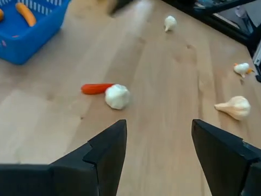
Please report the left/right offset of the garlic bulb at (116, 97) from the gripper. -> It comes to 0.050 m left.
What's the range from the camera to the garlic bulb at (116, 97)? -> Roughly 0.253 m from the viewpoint.
